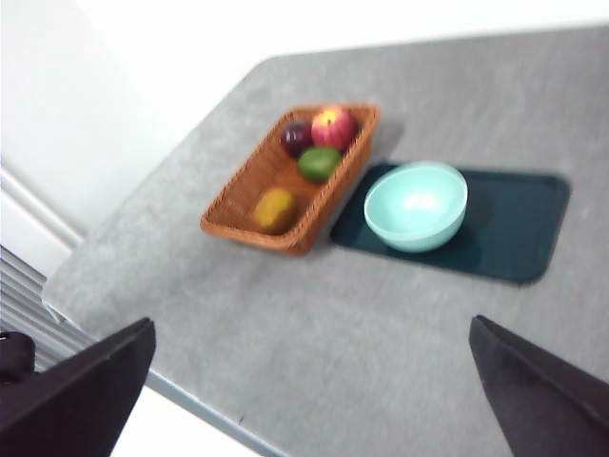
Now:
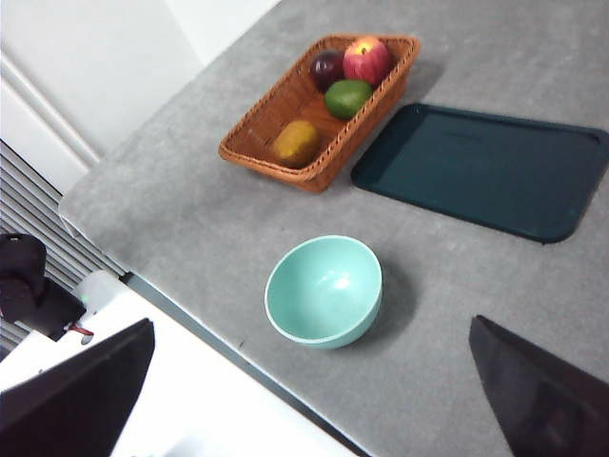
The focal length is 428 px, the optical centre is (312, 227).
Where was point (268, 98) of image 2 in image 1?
[244, 170]
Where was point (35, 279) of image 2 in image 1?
[26, 376]
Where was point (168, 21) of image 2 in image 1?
[140, 100]
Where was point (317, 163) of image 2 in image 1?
[297, 229]
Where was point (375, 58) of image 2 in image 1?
[340, 127]
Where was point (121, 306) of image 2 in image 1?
hidden
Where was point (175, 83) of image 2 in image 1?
[150, 157]
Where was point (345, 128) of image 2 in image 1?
[321, 193]
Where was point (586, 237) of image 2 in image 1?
[558, 276]
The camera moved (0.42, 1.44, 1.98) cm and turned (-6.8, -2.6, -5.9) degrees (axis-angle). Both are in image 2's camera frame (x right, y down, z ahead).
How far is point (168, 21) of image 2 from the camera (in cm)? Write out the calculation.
Match in image 1: (140, 100)
Lens distortion: small
Without the rotation = (140, 100) rotated by (6.8, 2.6, 5.9) degrees = (172, 28)
Disparity in y = 28 - 21 = 7 px, too small to triangulate
Estimated depth: about 146.2 cm
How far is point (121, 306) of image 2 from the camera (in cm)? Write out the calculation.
Match in image 1: hidden, so can't triangulate
Estimated depth: about 57.2 cm
